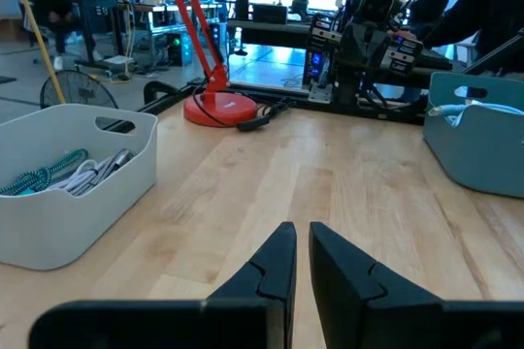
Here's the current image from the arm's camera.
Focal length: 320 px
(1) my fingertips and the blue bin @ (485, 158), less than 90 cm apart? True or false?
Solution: true
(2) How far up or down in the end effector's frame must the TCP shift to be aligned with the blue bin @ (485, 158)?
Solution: down: 6.7 cm
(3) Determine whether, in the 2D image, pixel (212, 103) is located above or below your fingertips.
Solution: above
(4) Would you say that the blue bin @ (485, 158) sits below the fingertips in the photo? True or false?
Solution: false
